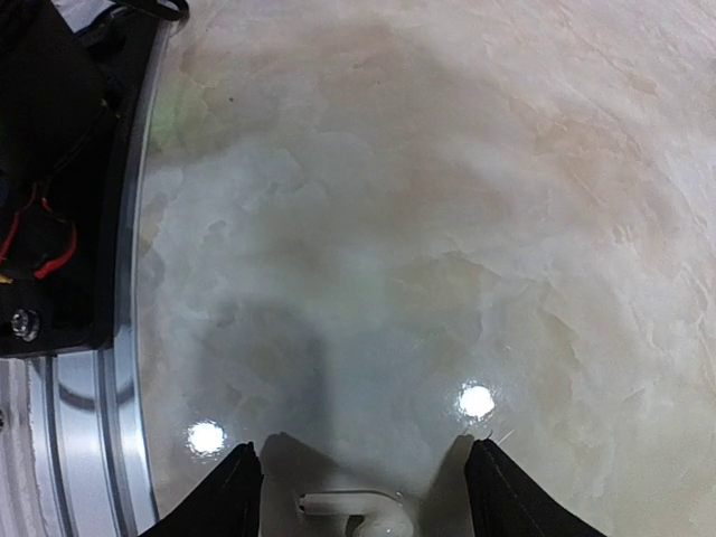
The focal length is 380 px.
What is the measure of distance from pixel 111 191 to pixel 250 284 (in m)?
0.07

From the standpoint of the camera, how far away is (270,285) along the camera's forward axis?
0.12m

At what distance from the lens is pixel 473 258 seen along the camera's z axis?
11.6cm

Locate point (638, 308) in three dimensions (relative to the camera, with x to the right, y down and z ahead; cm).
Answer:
(9.7, 1.4, 10.8)

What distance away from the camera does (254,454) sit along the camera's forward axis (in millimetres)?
95

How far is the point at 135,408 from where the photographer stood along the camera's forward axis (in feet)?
0.34

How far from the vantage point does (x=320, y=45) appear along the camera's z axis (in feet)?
0.49

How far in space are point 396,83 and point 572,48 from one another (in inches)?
3.89

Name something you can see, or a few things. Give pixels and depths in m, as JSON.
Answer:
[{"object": "loose earbud", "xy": [347, 510], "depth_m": 0.092}]

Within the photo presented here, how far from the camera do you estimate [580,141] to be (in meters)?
0.13

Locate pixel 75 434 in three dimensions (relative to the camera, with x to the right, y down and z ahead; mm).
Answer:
(-100, 59, 100)

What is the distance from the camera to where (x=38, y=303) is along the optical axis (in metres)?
0.10

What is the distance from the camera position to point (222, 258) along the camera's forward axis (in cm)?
11.9

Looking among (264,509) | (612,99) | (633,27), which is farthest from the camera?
(633,27)

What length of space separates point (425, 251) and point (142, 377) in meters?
0.10

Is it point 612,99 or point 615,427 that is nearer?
point 615,427

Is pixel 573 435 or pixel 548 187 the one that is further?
pixel 548 187

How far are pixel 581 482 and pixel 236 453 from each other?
0.332ft
